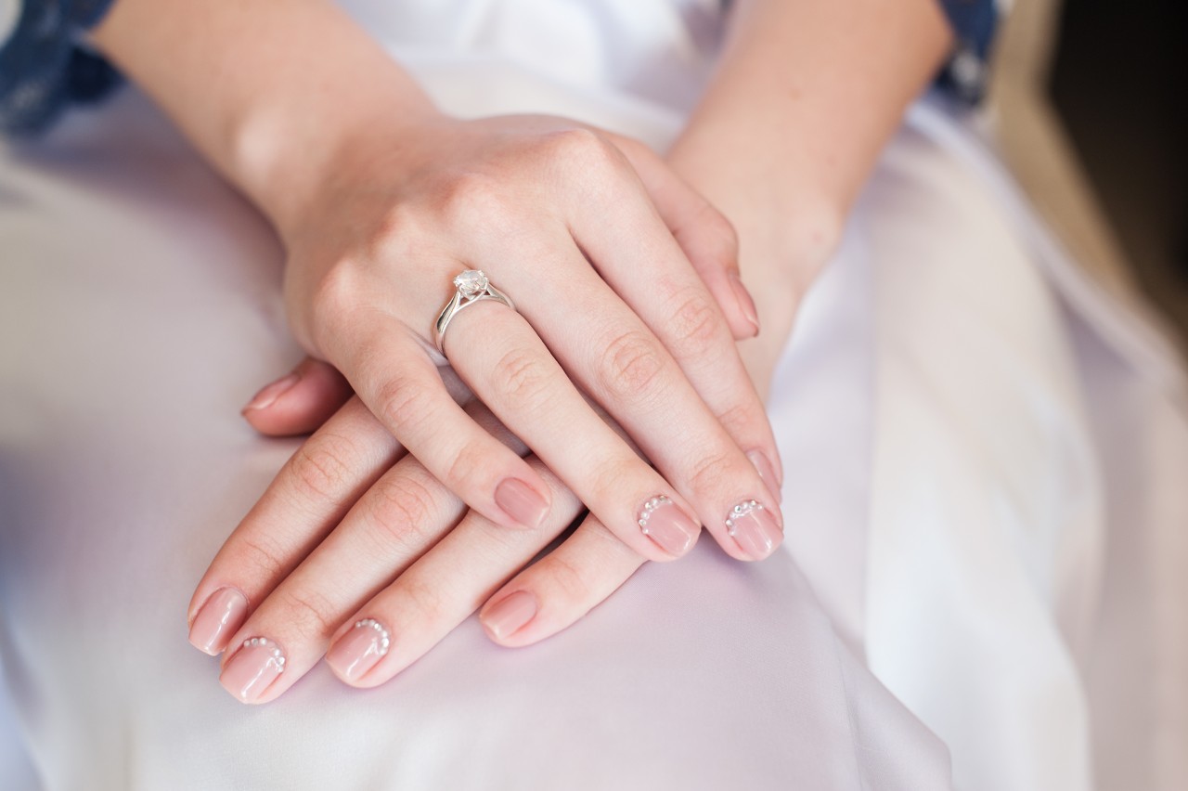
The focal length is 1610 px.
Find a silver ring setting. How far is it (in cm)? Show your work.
Location: (466, 298)
Endpoints: (433, 330), (490, 280)
Size in pixels = √((490 − 433)² + (330 − 280)²) = 76 px
True size ≈ 1.8 cm
Depth = focal length × true size / size in pixels = 1610 × 1.8 / 76 = 38.1 cm
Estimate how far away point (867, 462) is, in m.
0.44
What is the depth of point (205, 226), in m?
0.48
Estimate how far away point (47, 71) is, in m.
0.50
